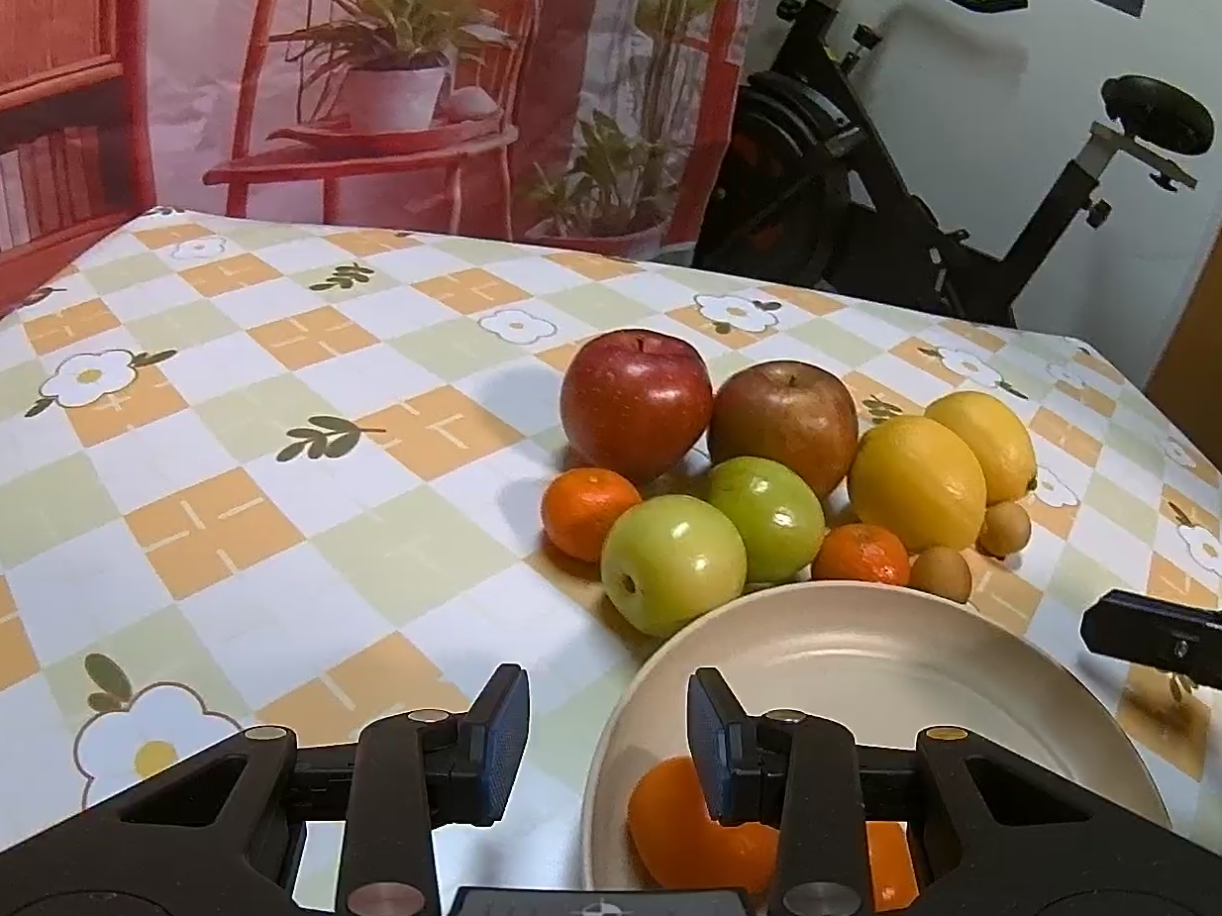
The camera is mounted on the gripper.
1. Which way should the camera pan to push the cream plate at [878, 660] further from the centre of the view, left or right?
left
2. Turning the picture 90 degrees clockwise into portrait, which half would hold the cream plate at [878, 660], the top or bottom?
bottom
